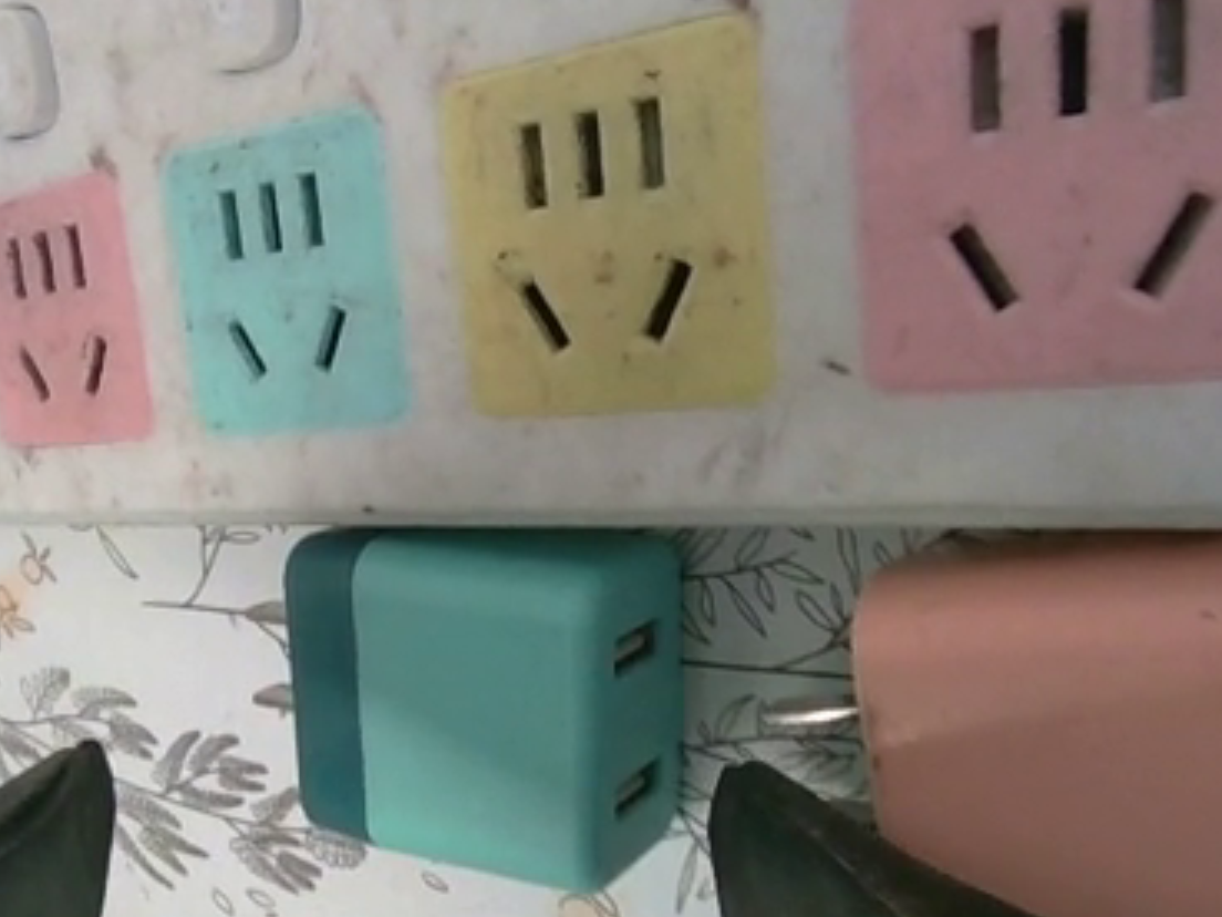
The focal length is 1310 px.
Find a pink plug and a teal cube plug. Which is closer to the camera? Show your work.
Pink plug: pixel (1137, 782), depth ≈ 10.8 cm
Teal cube plug: pixel (483, 702), depth ≈ 15.1 cm
Depths: 10.8 < 15.1
Answer: pink plug
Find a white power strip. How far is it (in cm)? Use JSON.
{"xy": [685, 260], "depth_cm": 12.0}
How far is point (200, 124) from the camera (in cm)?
15.1
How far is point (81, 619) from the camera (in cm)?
23.9
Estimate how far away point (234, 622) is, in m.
0.214
